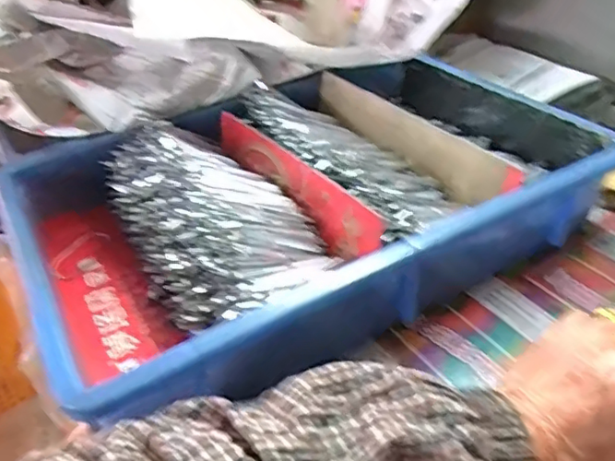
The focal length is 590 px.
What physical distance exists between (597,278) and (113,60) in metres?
0.457

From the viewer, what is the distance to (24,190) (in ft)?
1.638

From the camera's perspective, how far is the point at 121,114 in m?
0.526

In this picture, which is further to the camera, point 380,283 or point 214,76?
point 214,76

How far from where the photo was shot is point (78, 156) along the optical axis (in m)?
0.513

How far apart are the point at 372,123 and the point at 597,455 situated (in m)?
0.322

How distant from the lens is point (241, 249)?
1.267 ft

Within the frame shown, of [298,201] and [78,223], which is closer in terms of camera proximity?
[298,201]

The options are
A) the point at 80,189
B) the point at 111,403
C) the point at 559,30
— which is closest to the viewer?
the point at 111,403

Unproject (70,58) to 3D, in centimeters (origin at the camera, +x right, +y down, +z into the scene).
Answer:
(-21.7, -15.7, 53.1)

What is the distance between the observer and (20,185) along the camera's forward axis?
496 millimetres

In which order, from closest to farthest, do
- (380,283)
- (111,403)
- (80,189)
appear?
(111,403)
(380,283)
(80,189)

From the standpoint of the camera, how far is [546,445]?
29.2cm

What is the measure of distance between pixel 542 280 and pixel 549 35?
39.3 cm

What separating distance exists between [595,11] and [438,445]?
0.597 metres

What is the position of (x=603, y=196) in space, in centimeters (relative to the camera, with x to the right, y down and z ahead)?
(25.5, -2.9, 52.1)

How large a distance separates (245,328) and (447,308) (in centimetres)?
17.1

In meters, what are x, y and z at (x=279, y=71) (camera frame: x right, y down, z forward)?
(-0.027, -0.155, 0.573)

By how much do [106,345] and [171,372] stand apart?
0.448ft

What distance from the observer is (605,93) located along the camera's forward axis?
64.3cm

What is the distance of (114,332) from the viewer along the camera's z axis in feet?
1.413

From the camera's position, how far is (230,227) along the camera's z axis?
39.2cm

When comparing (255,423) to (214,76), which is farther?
(214,76)
